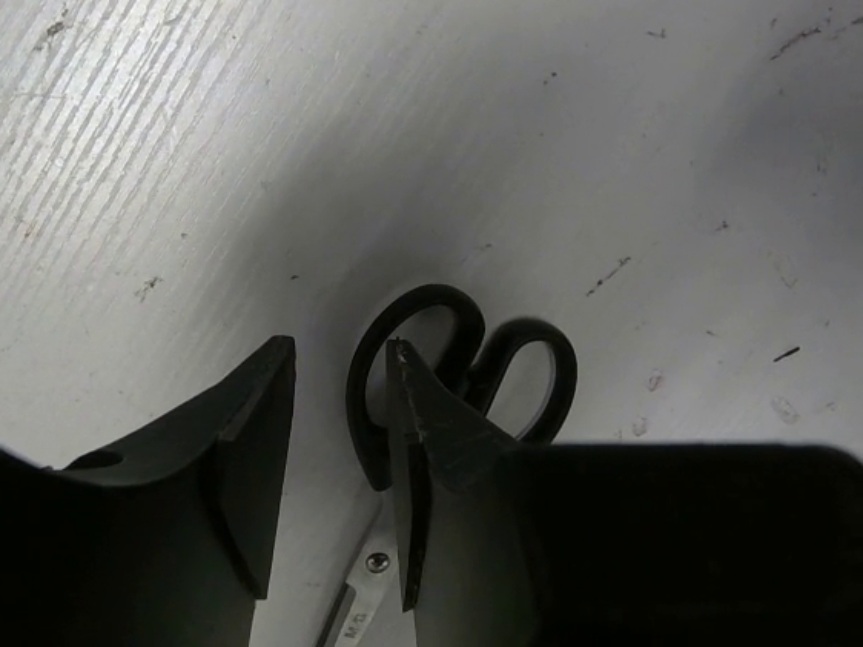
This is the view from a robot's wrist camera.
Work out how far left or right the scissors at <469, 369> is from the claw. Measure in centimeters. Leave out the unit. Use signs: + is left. -3.6
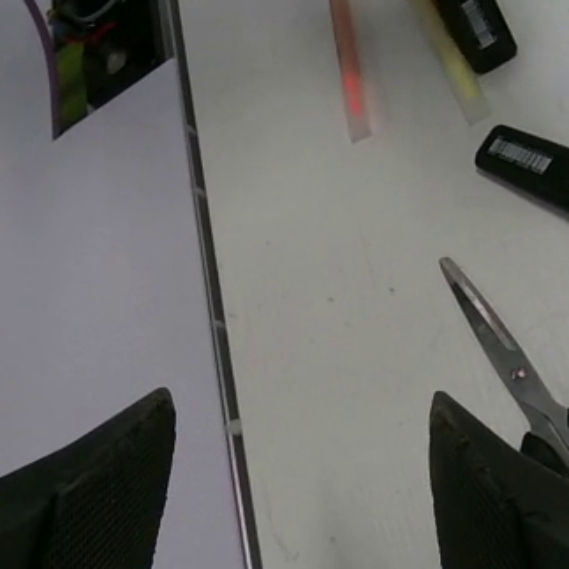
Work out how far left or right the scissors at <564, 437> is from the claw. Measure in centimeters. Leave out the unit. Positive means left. -10.2
